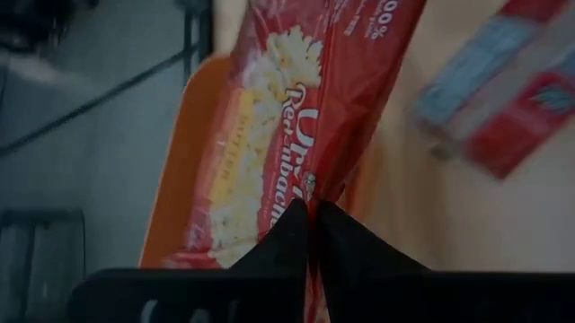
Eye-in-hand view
- Estimate the camera's range to the surface at <120, 174>.
- Approximately 7.0 ft
- How far away does the surface at <18, 74> sit from the point where this was shot?
- Approximately 12.2 ft
- Which is more close to camera, the surface at <278, 137> or the surface at <92, 207>?
- The surface at <278, 137>
- Work out how far the surface at <18, 74> is from the surface at <92, 207>.
- Approximately 9.3 ft
- Camera distance of the surface at <272, 28>?
- Approximately 0.4 ft
- Find the distance between the surface at <66, 109> and the camera.
- Approximately 9.3 ft
- depth of the surface at <472, 195>
- Approximately 0.8 ft
